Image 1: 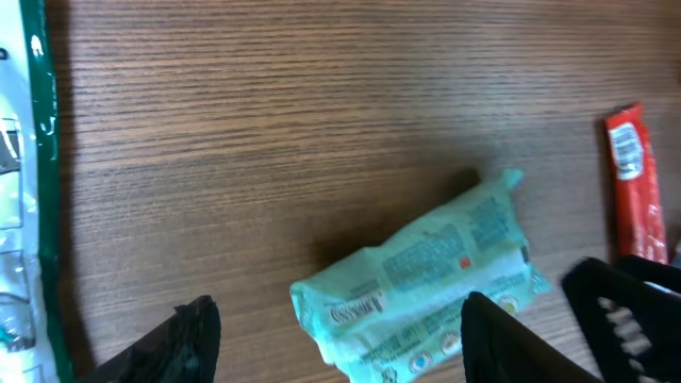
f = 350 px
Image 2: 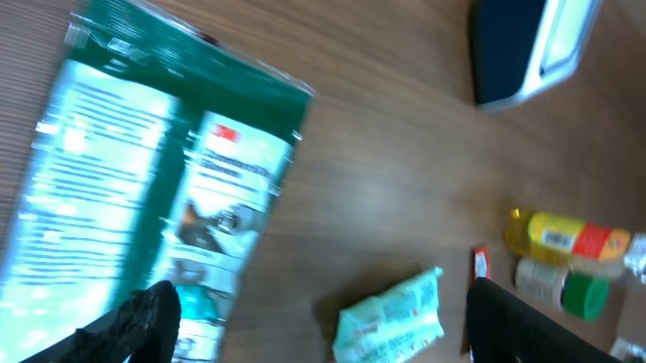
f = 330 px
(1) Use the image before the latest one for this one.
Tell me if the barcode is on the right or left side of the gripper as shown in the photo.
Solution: right
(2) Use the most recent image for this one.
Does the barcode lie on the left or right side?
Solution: right
